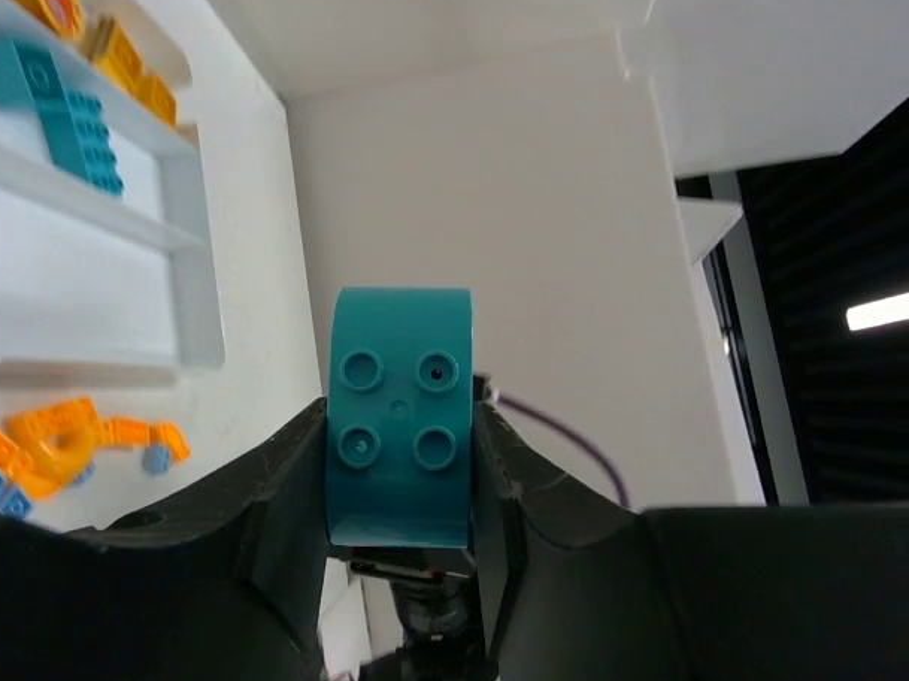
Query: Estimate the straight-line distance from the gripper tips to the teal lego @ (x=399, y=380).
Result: It measures 24 mm.
